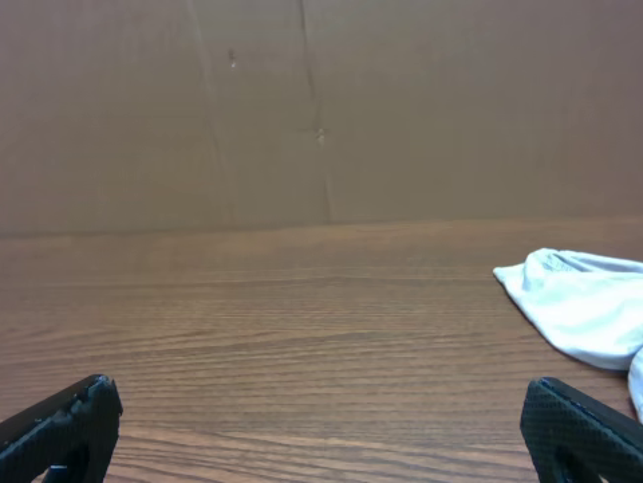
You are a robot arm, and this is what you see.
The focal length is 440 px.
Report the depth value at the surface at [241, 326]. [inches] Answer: 17.4
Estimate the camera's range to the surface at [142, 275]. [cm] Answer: 56.9
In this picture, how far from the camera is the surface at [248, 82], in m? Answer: 0.570
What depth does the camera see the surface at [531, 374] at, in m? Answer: 0.338
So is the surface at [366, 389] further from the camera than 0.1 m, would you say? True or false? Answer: True.
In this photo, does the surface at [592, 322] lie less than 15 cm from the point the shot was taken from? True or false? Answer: False.
